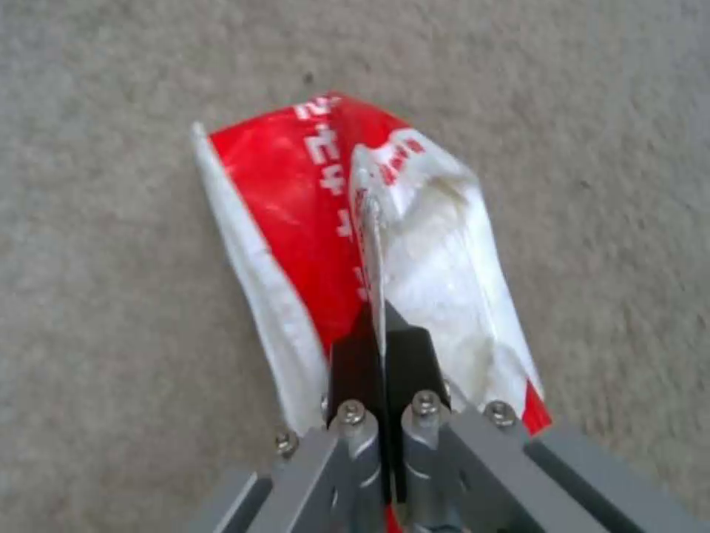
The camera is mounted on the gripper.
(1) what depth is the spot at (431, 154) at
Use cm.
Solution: 13 centimetres
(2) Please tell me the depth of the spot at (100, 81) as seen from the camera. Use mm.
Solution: 142 millimetres
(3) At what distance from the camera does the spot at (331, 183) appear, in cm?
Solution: 13 centimetres
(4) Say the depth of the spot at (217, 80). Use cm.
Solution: 14 centimetres
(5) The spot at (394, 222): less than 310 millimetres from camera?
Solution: yes
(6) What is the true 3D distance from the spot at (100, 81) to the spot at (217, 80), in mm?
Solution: 46 millimetres
